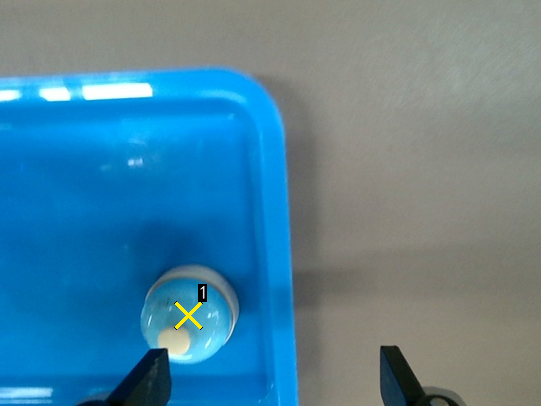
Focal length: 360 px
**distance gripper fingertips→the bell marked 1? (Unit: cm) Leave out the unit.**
8.1

